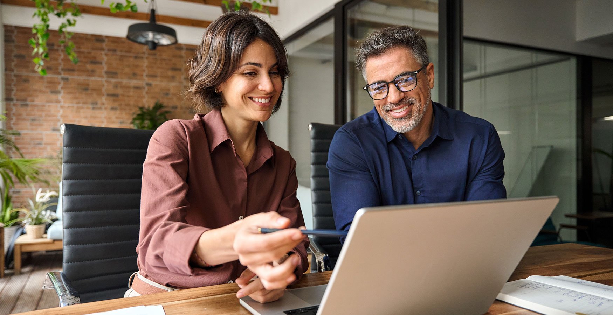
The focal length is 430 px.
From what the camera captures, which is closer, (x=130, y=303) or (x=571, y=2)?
(x=130, y=303)

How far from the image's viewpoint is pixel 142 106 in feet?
21.5

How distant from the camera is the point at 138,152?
1.55m

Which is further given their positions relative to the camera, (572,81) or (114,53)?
(114,53)

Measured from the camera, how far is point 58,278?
1259 millimetres

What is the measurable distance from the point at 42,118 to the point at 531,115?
244 inches

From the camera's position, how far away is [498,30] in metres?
2.66

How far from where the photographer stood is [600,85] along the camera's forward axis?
2.26 metres

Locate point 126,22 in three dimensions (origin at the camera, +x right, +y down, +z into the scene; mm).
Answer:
(-2686, -2007, 6375)

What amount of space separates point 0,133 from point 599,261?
18.7 feet

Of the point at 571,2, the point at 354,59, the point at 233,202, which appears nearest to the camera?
the point at 233,202

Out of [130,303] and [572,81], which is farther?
[572,81]

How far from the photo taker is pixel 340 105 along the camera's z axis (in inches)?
160

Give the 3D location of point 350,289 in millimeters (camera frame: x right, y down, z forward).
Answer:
(59, 175, 566)

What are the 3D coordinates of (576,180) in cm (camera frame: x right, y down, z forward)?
(154, 13, 244)

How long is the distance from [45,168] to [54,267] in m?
2.16

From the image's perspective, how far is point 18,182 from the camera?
589 centimetres

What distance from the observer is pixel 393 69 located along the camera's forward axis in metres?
1.45

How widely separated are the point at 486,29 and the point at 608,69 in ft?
2.39

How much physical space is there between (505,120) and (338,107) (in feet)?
5.65

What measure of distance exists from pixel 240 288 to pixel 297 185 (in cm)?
51

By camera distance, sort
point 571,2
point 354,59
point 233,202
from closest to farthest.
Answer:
point 233,202, point 571,2, point 354,59

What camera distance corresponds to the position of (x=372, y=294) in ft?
1.97
